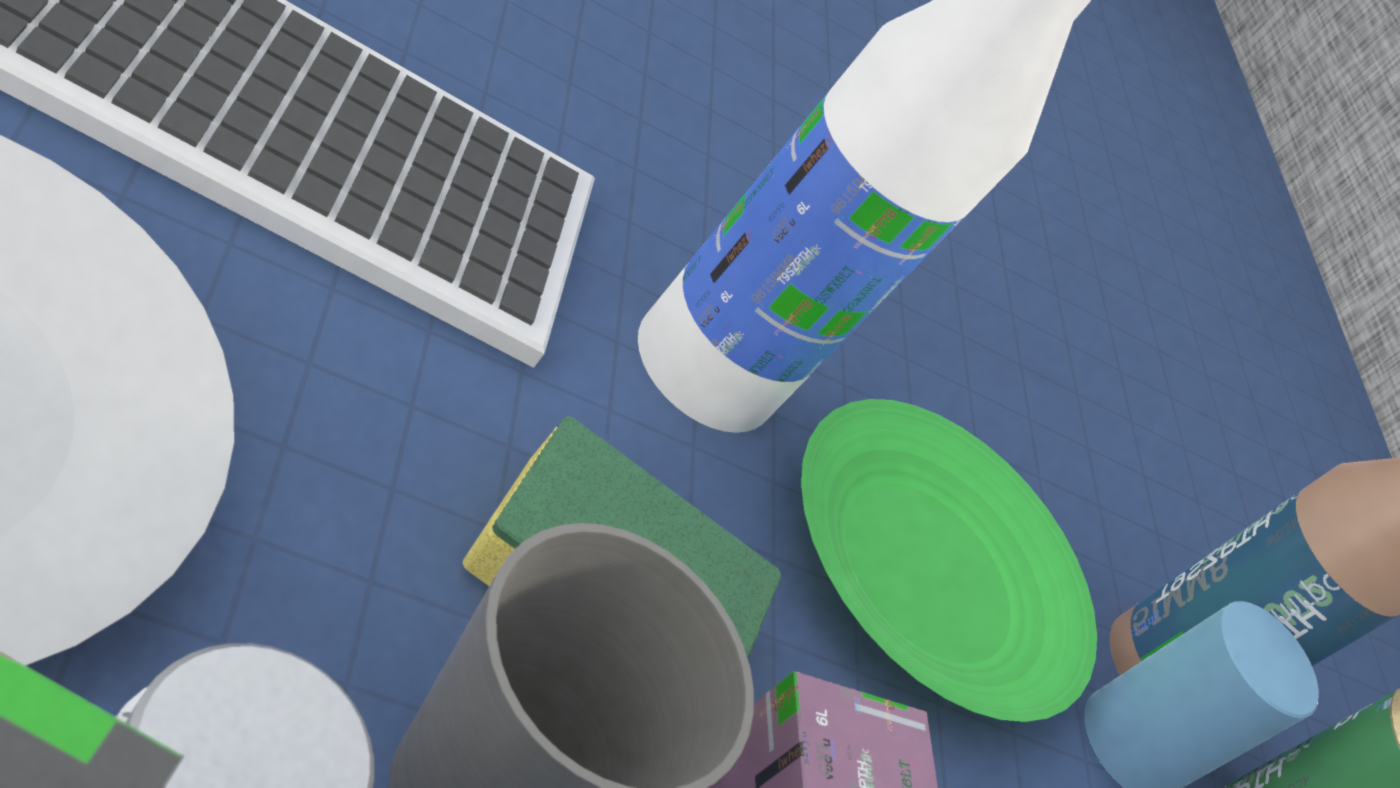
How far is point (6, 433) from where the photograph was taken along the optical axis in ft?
1.577

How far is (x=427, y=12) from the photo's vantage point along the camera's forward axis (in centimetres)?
75.2

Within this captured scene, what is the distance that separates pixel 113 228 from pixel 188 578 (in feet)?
0.443

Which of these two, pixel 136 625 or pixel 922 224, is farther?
pixel 922 224

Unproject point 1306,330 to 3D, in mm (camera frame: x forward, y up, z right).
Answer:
(1117, 48, 457)

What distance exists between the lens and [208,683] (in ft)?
1.181

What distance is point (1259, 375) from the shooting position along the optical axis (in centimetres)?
102.6

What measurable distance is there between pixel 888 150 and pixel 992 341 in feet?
1.022

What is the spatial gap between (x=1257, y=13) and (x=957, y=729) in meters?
1.018

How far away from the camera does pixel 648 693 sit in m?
0.486

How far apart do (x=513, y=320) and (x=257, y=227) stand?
0.110 m

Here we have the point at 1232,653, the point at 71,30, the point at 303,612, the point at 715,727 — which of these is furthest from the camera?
the point at 1232,653

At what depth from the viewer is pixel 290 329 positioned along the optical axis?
22.73 inches

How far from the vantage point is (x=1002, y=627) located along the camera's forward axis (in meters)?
0.700

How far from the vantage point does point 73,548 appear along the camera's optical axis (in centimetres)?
46.2

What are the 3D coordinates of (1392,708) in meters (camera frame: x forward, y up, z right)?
(0.645, -0.137, 0.301)

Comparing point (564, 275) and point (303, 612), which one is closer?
point (303, 612)
